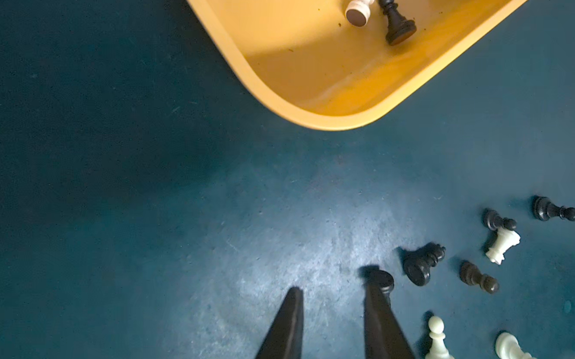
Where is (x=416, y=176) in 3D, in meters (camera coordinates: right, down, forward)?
(0.097, -0.002, 0.206)

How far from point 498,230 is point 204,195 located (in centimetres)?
23.2

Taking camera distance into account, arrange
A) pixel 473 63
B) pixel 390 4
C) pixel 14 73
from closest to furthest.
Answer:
pixel 14 73, pixel 390 4, pixel 473 63

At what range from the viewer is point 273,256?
0.187m

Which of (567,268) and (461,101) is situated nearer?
(461,101)

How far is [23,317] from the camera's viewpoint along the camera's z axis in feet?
0.536

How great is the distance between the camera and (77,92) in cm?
15.7

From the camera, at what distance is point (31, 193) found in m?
0.158

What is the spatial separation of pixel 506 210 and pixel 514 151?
1.93 inches

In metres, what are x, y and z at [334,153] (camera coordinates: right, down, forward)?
(0.032, -0.016, 0.190)

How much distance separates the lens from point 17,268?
160 millimetres

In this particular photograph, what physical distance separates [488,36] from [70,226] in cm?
30.6

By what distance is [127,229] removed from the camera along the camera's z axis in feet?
0.552

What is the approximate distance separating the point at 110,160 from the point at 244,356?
0.420 feet

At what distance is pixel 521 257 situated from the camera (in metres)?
0.240

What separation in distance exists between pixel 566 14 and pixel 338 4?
24.7 centimetres

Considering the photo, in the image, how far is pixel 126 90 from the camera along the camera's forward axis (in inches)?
6.32

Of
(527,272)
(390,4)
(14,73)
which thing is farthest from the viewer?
(527,272)

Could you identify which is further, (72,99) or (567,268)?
(567,268)

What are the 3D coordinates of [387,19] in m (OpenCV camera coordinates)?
(0.069, -0.105, 0.184)

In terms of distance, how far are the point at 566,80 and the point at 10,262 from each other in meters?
0.422

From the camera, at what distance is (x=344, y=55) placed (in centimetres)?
18.1
